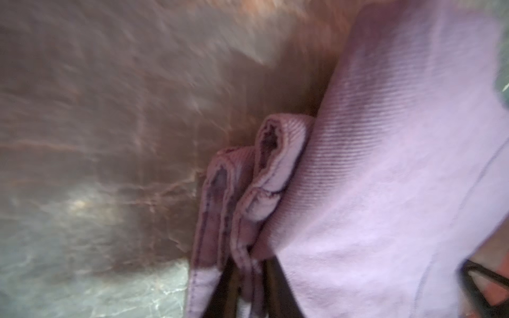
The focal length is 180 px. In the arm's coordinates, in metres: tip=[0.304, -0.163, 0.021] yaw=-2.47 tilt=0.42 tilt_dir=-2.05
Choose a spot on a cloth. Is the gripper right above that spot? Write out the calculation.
Cloth: at (393, 199)
Spot straight below the gripper: (251, 261)
Gap right in the picture ≈ 0.080 m
Gap up in the picture ≈ 0.026 m
Picture right, in the arm's axes = (cos(yaw), sin(yaw)) = (cos(-2.47), sin(-2.47)) = (-0.783, -0.622)
Picture up, in the arm's axes = (-sin(yaw), cos(yaw)) = (0.622, -0.783)
Move = gap right · picture right + gap up · picture up = 0.080 · (-0.783, -0.622) + 0.026 · (0.622, -0.783) = (-0.046, -0.070) m
New position = tip + move = (0.304, -0.163) + (-0.046, -0.070) = (0.258, -0.233) m
Distance to move = √((-0.046)² + (-0.070)²) = 0.084 m
Lined up (within 0.02 m)? 0.084 ≥ 0.02, so no
